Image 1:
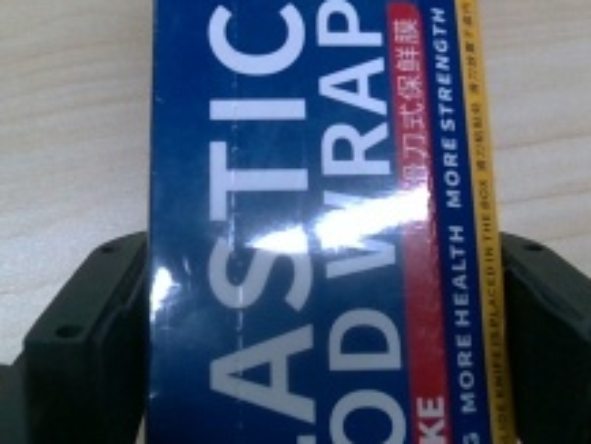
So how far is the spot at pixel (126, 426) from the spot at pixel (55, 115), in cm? 8.0 centimetres
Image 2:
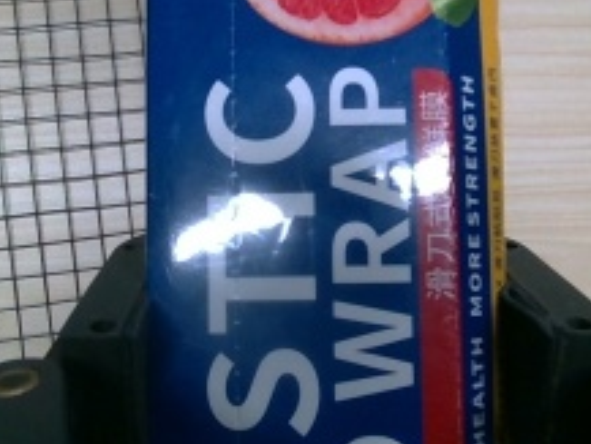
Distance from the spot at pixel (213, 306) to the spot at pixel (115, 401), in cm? 1.7 centimetres
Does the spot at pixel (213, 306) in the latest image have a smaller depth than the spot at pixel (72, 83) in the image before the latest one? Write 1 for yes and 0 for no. 1
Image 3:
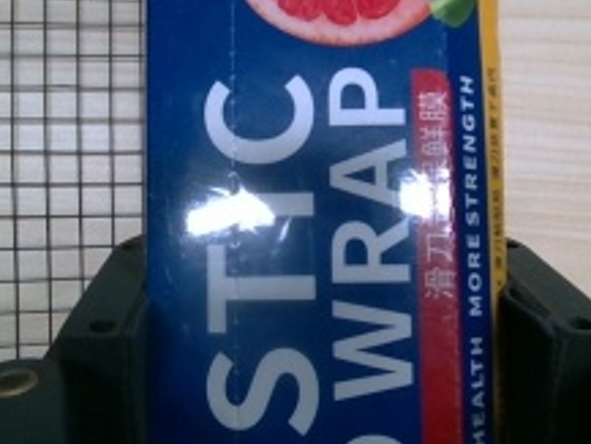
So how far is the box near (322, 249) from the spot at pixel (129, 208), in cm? 18.1 centimetres
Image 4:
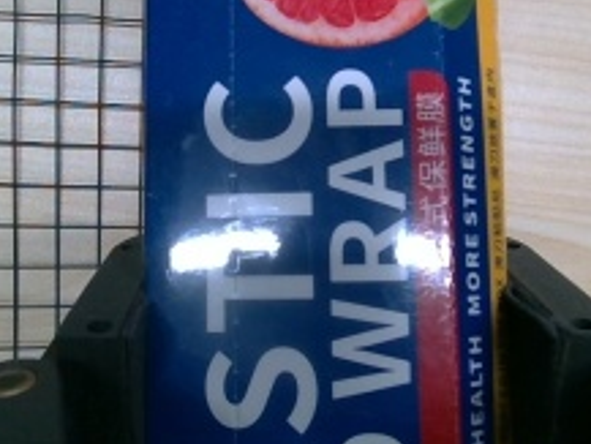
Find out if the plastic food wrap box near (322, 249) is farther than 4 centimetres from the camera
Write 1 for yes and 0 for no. 1
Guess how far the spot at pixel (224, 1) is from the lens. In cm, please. 8.3 centimetres
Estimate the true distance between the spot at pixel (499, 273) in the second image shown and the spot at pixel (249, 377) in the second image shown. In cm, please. 3.7 centimetres
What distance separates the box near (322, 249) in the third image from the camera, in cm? 8.0 centimetres
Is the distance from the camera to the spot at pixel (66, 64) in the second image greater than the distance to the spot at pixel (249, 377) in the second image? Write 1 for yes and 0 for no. 1
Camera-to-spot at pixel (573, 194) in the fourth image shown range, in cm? 21.7 centimetres
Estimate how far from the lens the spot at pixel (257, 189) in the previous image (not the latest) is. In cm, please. 8.1 centimetres
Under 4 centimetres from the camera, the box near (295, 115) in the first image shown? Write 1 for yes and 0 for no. 0
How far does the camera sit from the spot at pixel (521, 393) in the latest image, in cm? 8.0 centimetres
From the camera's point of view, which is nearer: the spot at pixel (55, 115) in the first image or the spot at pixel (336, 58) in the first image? The spot at pixel (336, 58) in the first image
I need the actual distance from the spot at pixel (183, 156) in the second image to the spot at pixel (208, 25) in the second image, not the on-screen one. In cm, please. 1.8 centimetres
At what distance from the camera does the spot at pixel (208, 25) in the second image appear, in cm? 8.1 centimetres
